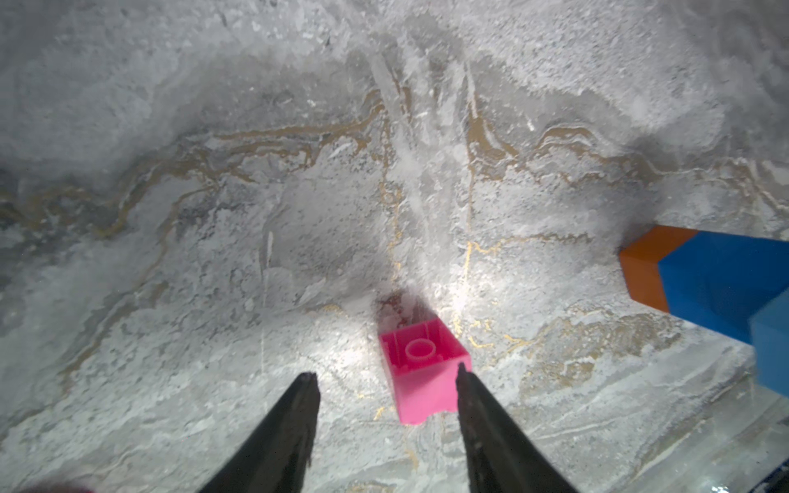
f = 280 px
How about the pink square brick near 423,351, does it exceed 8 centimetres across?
no
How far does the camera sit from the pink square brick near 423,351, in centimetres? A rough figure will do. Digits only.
11
